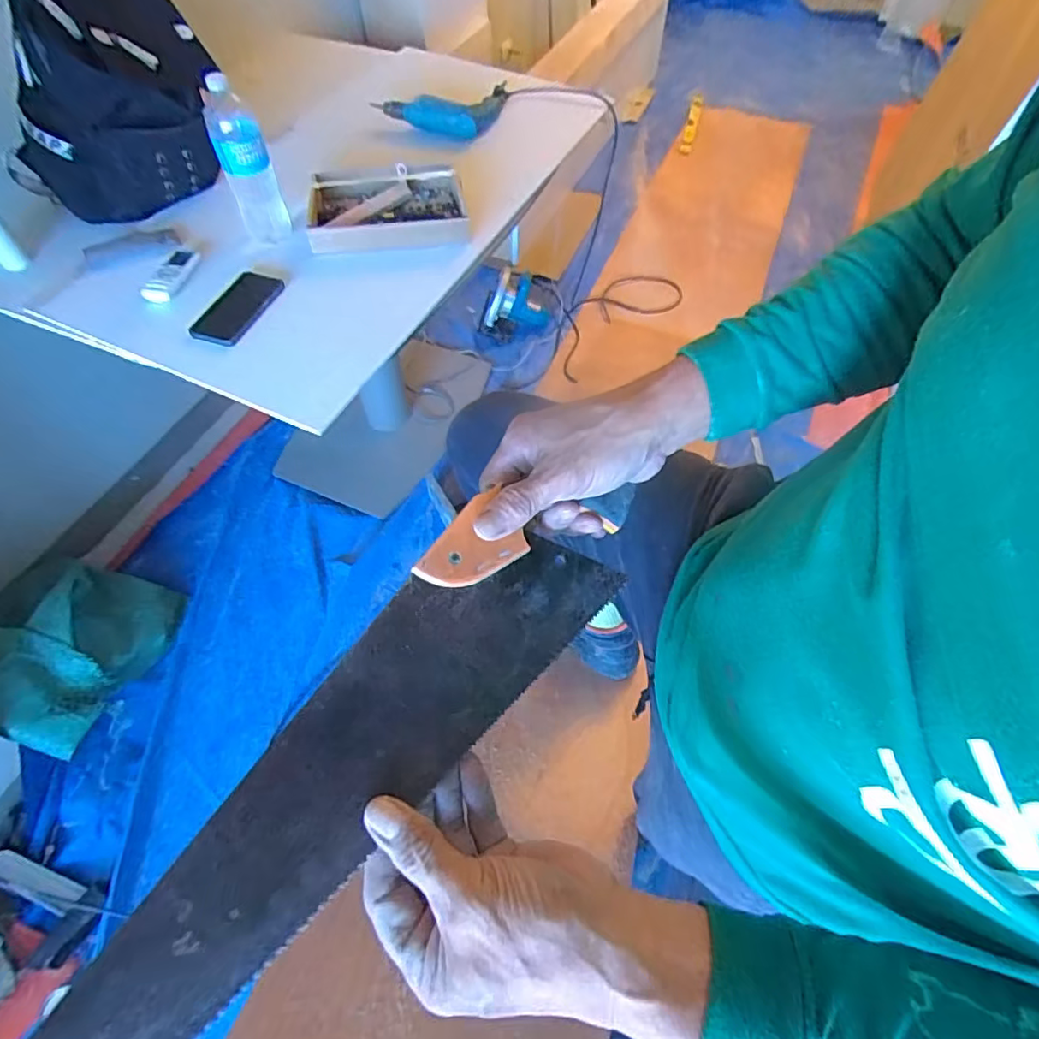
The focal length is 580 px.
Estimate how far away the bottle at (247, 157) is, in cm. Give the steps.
Endpoints: (212, 72), (276, 242)
Real size ≈ 30.8 cm
Apparent size = √((276 − 212)² + (242 − 72)²) = 182 px
Distance = focal length × real size / apparent size = 580 × 30.8 / 182 = 98.2 cm
